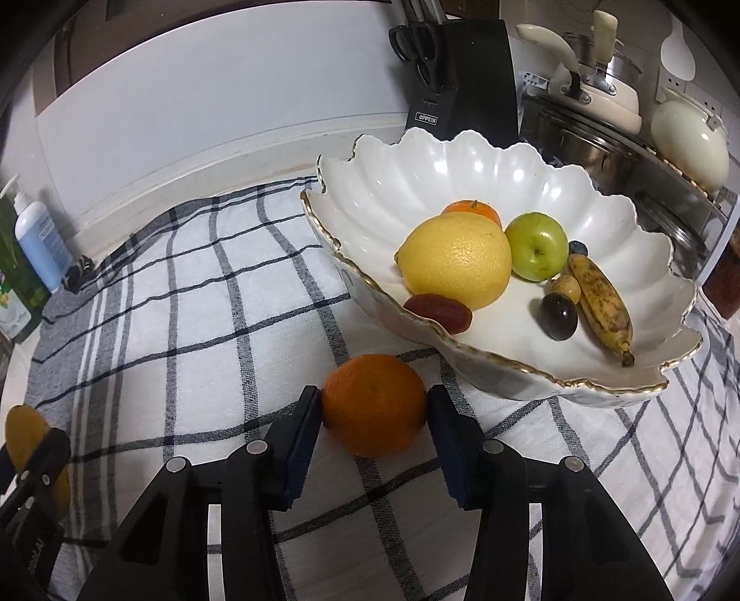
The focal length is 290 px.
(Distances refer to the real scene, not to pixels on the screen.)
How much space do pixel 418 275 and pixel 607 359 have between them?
128 mm

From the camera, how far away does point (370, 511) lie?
0.106m

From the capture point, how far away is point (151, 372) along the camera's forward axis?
14.7 cm

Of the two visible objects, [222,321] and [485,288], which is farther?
[222,321]

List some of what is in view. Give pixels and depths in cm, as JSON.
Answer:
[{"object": "orange", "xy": [374, 404], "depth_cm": 10.2}, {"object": "bowl", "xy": [416, 166], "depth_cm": 24.0}]

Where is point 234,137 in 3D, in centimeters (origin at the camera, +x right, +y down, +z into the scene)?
(-17.9, -23.2, 28.2)

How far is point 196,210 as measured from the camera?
0.852 feet

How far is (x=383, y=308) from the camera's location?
104mm

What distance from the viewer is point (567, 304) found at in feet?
0.466

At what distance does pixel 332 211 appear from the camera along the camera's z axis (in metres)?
0.160

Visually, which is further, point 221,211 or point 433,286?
point 221,211

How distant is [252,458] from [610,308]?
0.660ft

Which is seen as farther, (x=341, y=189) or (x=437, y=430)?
(x=341, y=189)

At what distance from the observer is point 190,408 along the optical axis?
134 mm

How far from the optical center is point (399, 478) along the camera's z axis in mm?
116

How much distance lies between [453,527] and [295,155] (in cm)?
40.8

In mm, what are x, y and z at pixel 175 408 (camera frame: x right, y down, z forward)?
(-117, 54, 133)

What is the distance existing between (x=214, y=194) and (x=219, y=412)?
300 mm
